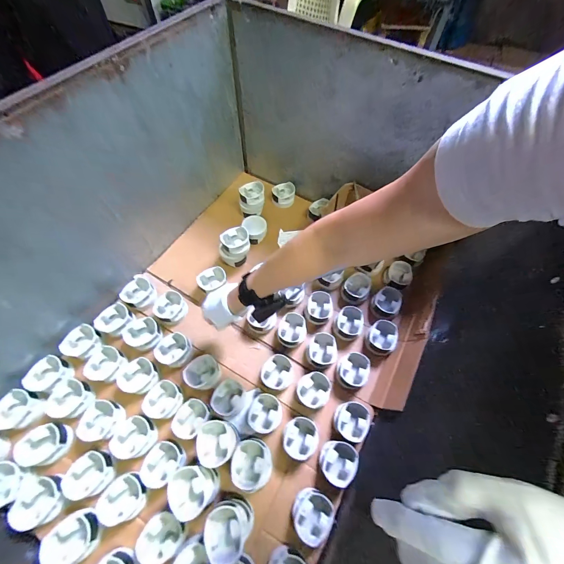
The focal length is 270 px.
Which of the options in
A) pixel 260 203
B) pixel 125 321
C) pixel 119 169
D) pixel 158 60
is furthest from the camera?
pixel 260 203

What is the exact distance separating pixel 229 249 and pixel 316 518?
614mm

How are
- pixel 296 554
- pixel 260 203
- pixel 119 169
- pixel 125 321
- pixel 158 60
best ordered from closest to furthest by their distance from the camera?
pixel 296 554, pixel 158 60, pixel 119 169, pixel 125 321, pixel 260 203

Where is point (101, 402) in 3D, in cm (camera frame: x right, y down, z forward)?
(-38.9, 25.9, 58.5)

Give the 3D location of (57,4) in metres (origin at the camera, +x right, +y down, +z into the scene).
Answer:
(-0.488, -0.605, 0.590)

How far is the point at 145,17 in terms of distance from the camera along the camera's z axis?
4.931 ft

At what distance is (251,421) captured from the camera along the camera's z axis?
595mm

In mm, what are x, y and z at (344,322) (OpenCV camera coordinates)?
(160, 104, 691)

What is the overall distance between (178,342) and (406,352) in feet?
1.818

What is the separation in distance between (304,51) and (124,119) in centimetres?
40.3

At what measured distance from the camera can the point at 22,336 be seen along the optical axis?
602 mm

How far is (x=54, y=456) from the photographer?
1.786 ft

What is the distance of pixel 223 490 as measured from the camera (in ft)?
1.795

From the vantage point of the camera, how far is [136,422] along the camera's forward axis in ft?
1.891

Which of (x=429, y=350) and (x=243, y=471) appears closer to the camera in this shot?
(x=243, y=471)

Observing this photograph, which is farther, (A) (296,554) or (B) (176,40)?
(B) (176,40)

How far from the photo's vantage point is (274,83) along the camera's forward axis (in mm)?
680

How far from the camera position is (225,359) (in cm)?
67.5

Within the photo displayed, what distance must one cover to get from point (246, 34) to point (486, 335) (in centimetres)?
83.4

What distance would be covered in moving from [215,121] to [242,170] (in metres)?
0.228

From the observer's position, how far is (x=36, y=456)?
536 millimetres

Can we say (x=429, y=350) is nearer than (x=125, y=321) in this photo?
Yes
